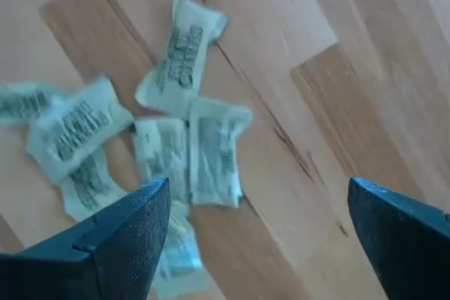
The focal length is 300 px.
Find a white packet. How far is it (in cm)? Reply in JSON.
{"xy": [169, 86], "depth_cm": 16.5}
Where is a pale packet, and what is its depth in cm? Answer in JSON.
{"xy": [159, 133], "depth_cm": 17.0}
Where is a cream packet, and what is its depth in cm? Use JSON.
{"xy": [80, 123], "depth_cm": 16.3}
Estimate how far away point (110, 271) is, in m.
0.066
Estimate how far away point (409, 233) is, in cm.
7.5
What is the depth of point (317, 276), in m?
0.181
